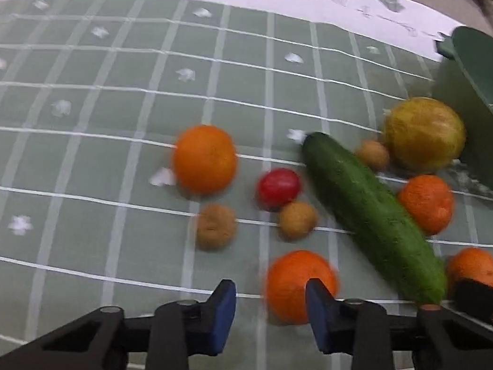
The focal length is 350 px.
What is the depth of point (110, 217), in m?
0.214
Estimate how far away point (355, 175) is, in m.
0.232
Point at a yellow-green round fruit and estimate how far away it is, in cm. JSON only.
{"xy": [425, 134], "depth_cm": 24.7}
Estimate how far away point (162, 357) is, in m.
0.073
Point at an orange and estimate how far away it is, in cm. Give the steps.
Location: (288, 274)
Endpoints: (272, 310), (324, 259)
Apparent size = √((324 − 272)² + (310 − 259)²) = 73 px
Physical size ≈ 4.2 cm
Depth = focal length × physical size / apparent size = 350 × 4.2 / 73 = 20.1 cm
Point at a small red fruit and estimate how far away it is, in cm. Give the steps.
Location: (278, 187)
Endpoints: (256, 198), (299, 177)
Apparent size = √((299 − 256)² + (198 − 177)²) = 48 px
Physical size ≈ 3.2 cm
Depth = focal length × physical size / apparent size = 350 × 3.2 / 48 = 23.3 cm
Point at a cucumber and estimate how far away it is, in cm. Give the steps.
Location: (346, 187)
Endpoints: (352, 236), (397, 200)
Apparent size = √((397 − 352)² + (236 − 200)²) = 58 px
Physical size ≈ 4.0 cm
Depth = focal length × physical size / apparent size = 350 × 4.0 / 58 = 24.1 cm
